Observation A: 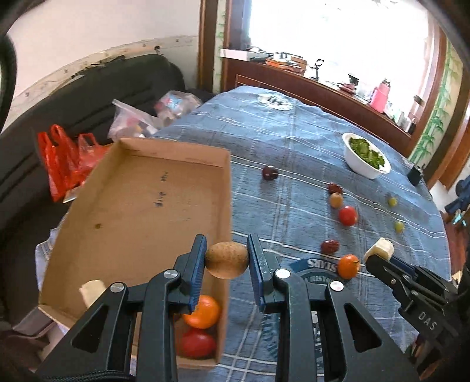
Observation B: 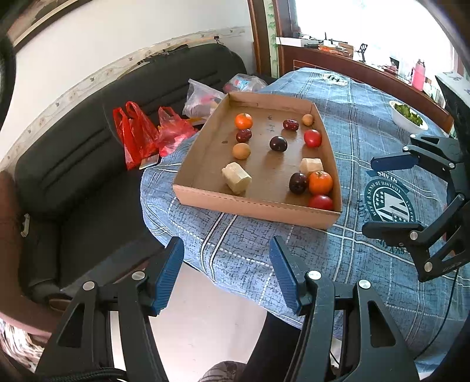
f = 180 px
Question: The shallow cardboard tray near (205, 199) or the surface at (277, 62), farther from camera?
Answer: The surface at (277, 62).

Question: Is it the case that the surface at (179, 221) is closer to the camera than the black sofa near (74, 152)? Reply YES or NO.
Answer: YES.

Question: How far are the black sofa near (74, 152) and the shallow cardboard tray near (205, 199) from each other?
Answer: 105.2 centimetres.

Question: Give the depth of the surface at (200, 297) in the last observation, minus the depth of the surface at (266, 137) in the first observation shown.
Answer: 38.3 centimetres.

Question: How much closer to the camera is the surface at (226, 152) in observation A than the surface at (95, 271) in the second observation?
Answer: 30.5 centimetres.

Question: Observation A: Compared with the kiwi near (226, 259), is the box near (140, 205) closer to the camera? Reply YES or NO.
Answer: NO.

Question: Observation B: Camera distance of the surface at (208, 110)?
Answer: 88.0 centimetres.

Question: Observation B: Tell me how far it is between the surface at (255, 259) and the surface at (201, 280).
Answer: 76.8 centimetres.

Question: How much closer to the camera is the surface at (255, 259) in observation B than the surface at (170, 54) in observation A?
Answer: 87.6 centimetres.

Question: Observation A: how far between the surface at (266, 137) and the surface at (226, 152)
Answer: 15.7 centimetres.

